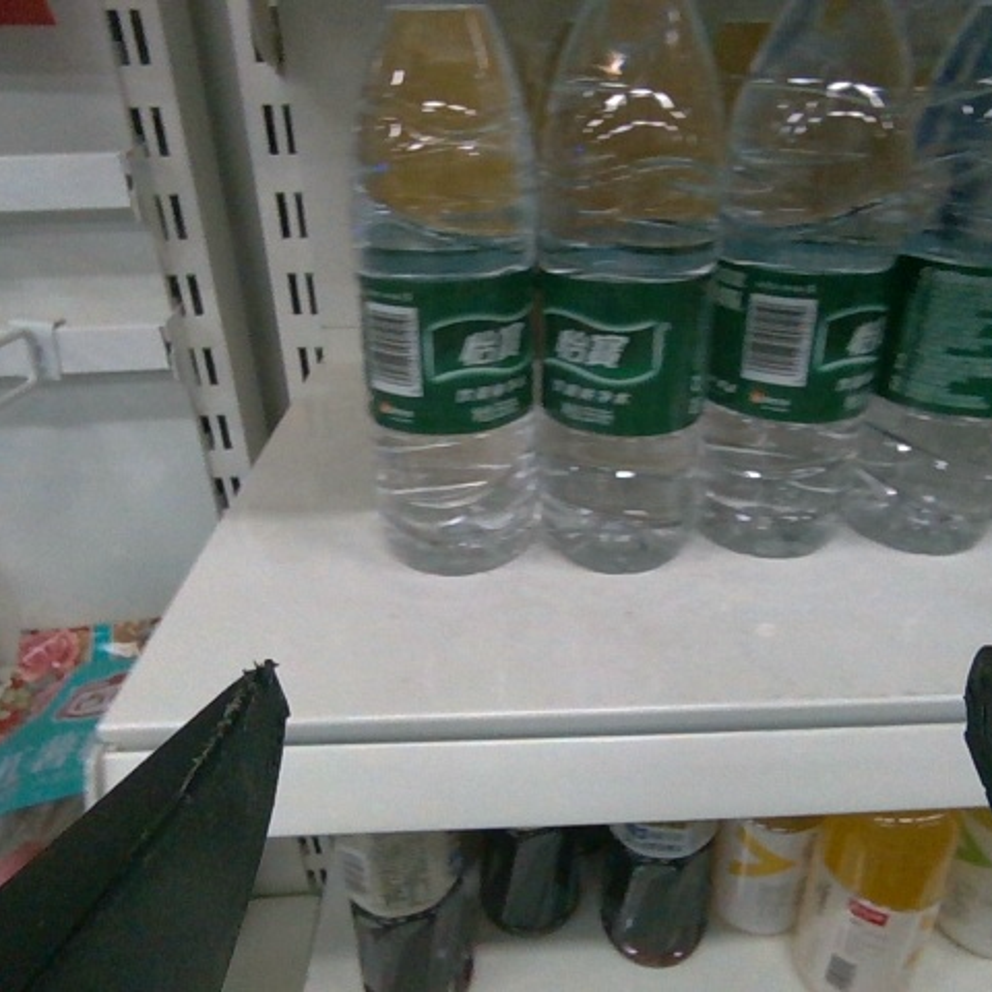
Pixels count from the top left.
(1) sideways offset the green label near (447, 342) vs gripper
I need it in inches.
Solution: 1.6 in to the left to line up with the green label near (447, 342).
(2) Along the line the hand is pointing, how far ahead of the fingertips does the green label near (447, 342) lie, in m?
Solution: About 0.192 m.
